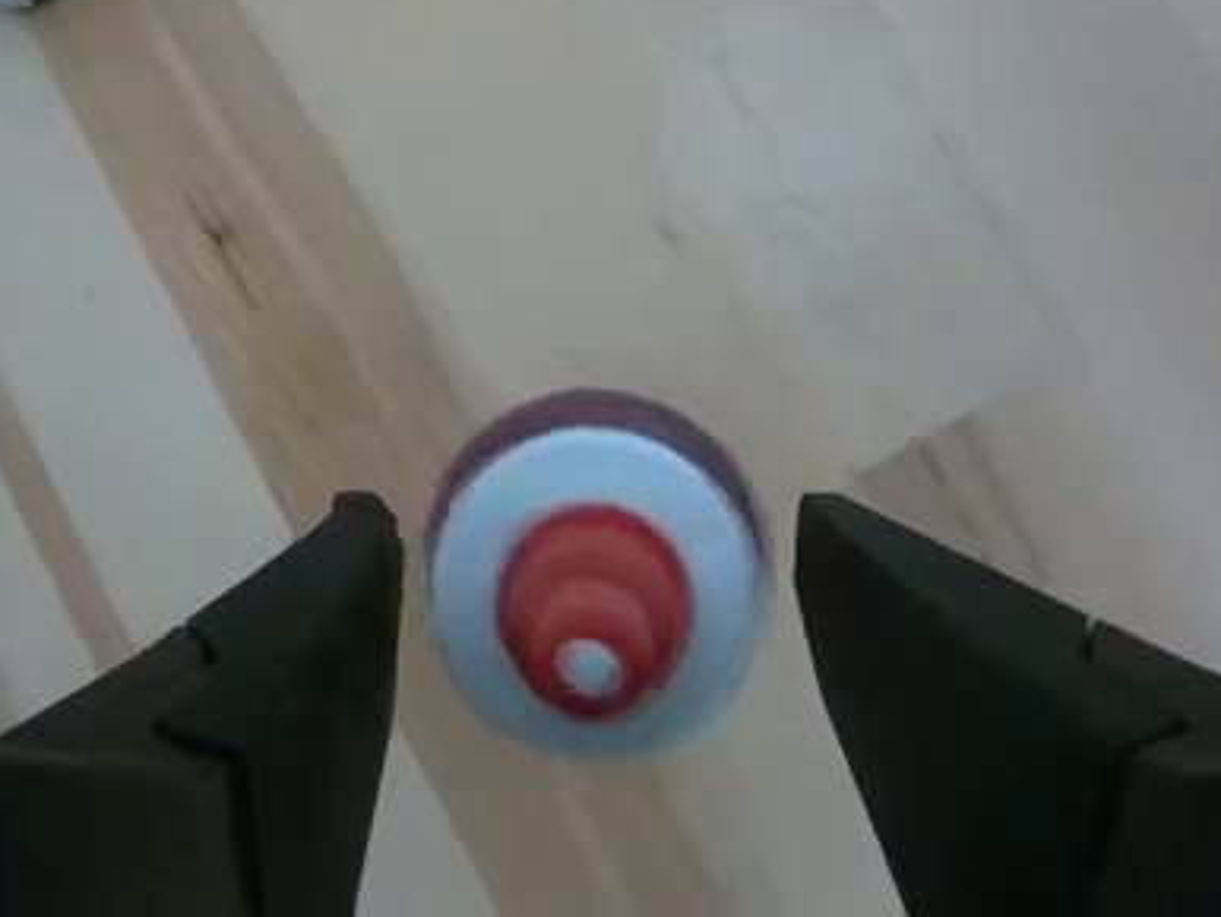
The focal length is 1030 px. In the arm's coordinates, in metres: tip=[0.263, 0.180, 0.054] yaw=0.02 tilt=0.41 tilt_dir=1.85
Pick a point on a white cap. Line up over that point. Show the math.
White cap: at (589, 583)
Going straight down, the gripper lands at: (602, 529)
Offset right in the image ~ 0.000 m
Offset up in the image ~ 0.000 m
Image right, in the arm's axes = (cos(yaw), sin(yaw)) = (cos(0.02), sin(0.02)) = (1.000, 0.020)
Image up, in the arm's axes = (-sin(yaw), cos(yaw)) = (-0.020, 1.000)
Move = offset right * image right + offset up * image up = 0.000 * (1.000, 0.020) + 0.000 * (-0.020, 1.000) = (0.000, 0.000) m
Goal = tip + move = (0.263, 0.180) + (0.000, 0.000) = (0.263, 0.180) m
Length of the move = sqrt(0.000**2 + 0.000**2) = 0.000 m
Lined up already (within 0.02 m)? 0.000 < 0.02, so yes
